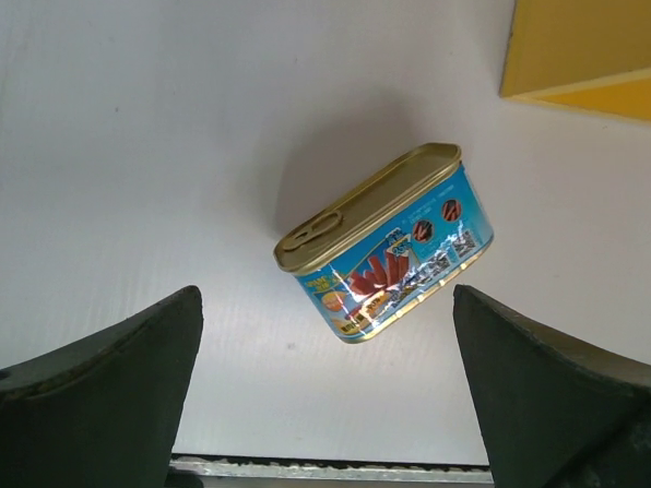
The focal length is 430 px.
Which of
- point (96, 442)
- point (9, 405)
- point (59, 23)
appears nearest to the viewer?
point (9, 405)

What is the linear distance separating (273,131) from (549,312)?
21.5 centimetres

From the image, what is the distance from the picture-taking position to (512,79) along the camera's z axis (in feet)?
0.76

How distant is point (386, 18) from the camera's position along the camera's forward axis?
220 mm

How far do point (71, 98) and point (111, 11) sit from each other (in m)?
0.04

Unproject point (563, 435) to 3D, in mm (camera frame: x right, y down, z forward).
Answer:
(45, 37, 80)

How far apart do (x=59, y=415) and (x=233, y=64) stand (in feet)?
0.59

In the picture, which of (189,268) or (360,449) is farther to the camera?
(360,449)

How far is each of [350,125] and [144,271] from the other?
0.432 ft

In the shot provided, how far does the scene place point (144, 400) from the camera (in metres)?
0.10

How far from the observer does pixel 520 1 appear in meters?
0.23

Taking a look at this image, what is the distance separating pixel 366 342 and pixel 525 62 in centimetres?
17.9

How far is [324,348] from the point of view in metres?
0.25

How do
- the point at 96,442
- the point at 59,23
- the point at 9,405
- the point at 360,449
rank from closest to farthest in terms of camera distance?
the point at 9,405 → the point at 96,442 → the point at 59,23 → the point at 360,449

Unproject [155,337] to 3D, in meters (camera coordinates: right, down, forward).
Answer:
(-0.044, 0.024, 0.110)

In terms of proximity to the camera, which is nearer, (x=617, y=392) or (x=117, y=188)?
(x=617, y=392)

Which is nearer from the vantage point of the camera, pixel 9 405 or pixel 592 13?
pixel 9 405

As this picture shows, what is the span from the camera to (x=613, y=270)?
286mm

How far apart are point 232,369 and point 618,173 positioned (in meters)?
0.27

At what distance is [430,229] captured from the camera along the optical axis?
0.19 metres

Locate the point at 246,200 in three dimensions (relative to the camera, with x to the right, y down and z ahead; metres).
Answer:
(-0.041, -0.023, 0.223)

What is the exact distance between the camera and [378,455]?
275mm

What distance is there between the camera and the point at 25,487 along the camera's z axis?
0.222ft
